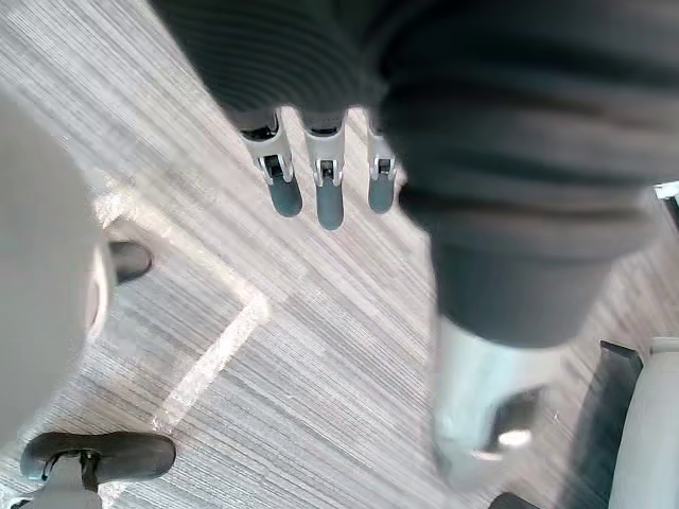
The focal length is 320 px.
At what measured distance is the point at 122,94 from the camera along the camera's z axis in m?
0.489

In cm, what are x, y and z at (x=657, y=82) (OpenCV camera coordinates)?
(4.1, -2.4, 4.2)

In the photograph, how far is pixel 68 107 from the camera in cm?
45.8

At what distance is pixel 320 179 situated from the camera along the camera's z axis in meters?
0.150

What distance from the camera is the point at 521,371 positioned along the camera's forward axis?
0.061 meters

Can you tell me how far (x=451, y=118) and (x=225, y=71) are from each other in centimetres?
4.5

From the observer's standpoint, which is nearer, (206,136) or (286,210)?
(286,210)

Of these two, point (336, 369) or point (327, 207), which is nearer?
point (327, 207)

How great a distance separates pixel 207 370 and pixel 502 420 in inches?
20.53

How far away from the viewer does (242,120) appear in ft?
0.318

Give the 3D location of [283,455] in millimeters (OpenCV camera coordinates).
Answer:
(-115, 342, 574)

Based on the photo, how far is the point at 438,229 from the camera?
0.197 feet

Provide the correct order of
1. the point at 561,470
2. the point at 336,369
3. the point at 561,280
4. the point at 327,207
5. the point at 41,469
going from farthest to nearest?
the point at 561,470 → the point at 336,369 → the point at 41,469 → the point at 327,207 → the point at 561,280

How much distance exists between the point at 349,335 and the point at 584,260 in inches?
24.26

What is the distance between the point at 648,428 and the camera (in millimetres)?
857

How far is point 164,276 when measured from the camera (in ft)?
1.634

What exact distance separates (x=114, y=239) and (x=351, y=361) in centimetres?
45.6

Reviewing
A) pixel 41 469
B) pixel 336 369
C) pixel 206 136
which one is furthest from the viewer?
pixel 336 369

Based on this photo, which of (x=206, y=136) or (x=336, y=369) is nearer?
(x=206, y=136)

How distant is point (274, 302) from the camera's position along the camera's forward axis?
0.576 meters

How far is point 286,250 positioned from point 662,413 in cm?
108.7

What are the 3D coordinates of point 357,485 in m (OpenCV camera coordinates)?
(0.018, 0.442, 0.643)

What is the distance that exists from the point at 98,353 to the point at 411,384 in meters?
0.579
